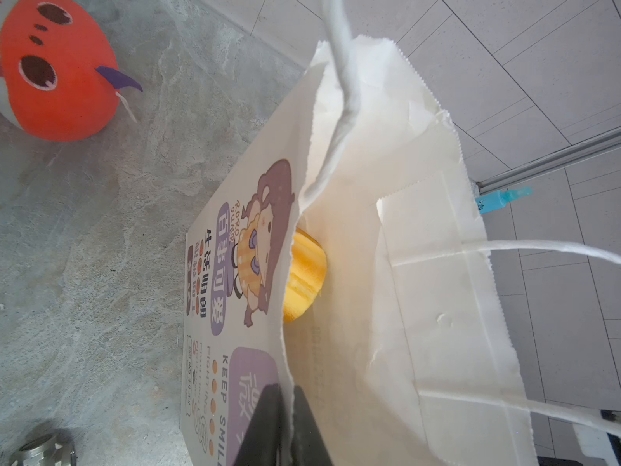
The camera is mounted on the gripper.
**What depth would a depth sensor at the camera report for the red plush fish near (37,77)? Answer in m. Leave out the unit.**
0.196

**From this vantage point, how far off is the point at (97,303)? Answer in m. Leave out the unit.**
0.245

**Could you tell me how far apart the red plush fish near (37,77) and the point at (419,437) really are? Answer in m. Leave out the unit.**
0.392

**How far away from the viewer does the point at (317,404) sit? Answer in m. Leave out the unit.**
0.232

